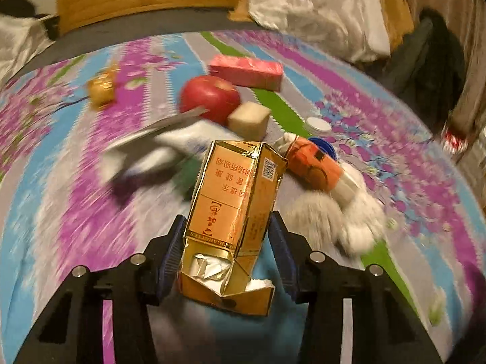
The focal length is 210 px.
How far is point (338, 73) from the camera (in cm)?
43.9
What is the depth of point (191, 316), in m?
0.11
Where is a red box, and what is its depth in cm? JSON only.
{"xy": [242, 71], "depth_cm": 32.5}
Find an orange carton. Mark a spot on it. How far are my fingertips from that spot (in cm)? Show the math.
Where the fingertips would meet: at (227, 223), depth ≈ 13.1 cm
Orange carton: at (240, 175), depth ≈ 11.8 cm
Forward = object depth - fingertip depth = 11.8 - 13.1 = -1.3 cm
Right of the fingertips ≈ 0.7 cm
Down from the fingertips ≈ -3.1 cm
Total distance = sqrt(forward^2 + right^2 + down^2) = sqrt((-1.3)^2 + 0.7^2 + (-3.1)^2) = 3.4 cm
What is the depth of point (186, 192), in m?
0.17
